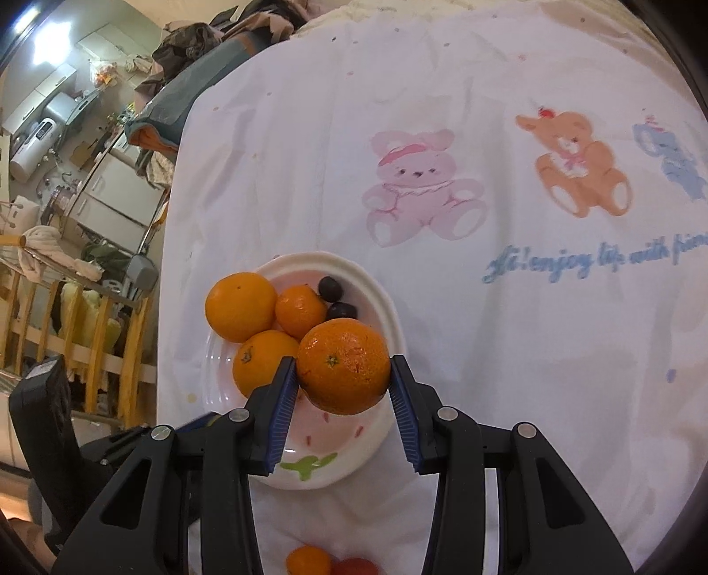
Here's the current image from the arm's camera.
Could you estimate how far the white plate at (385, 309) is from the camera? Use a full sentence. The white plate at (385, 309) sits 18.7 cm from the camera.
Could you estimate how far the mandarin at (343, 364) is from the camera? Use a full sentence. The mandarin at (343, 364) sits 10.5 cm from the camera.
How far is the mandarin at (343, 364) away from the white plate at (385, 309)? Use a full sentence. The distance separating the mandarin at (343, 364) and the white plate at (385, 309) is roughly 8.8 cm.
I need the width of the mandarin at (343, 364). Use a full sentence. The mandarin at (343, 364) measures 4.0 cm across.
